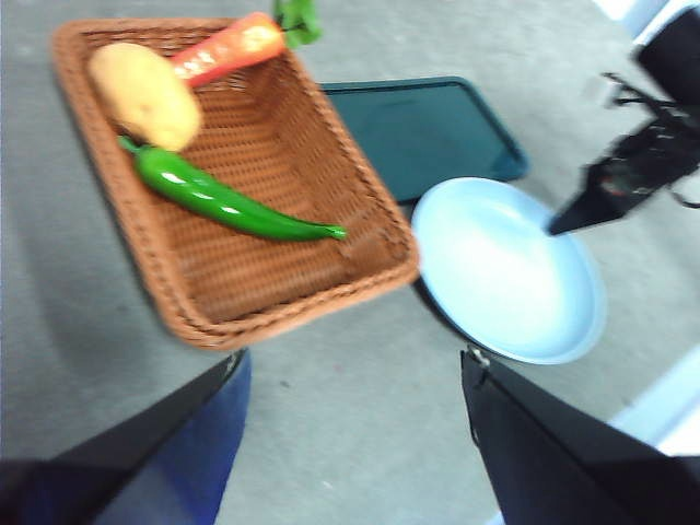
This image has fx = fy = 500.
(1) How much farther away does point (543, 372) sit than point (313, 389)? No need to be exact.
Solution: 81 mm
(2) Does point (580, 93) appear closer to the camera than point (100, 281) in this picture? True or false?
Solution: False
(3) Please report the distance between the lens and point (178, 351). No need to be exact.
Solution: 336 mm
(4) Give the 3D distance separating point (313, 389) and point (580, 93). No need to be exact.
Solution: 616 mm
